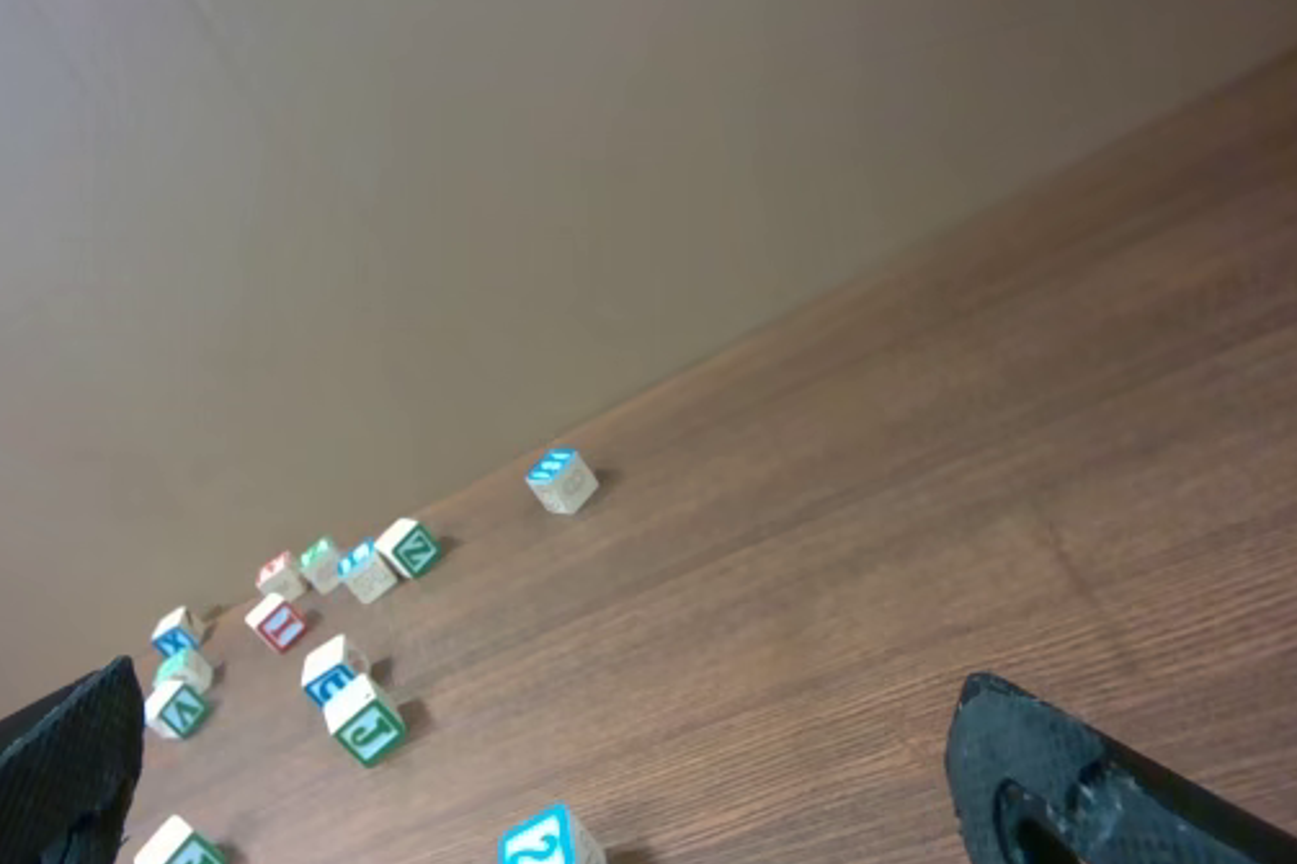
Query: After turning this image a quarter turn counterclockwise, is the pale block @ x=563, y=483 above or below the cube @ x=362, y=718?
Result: above
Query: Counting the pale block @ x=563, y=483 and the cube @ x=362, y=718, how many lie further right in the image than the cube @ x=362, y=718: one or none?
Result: one
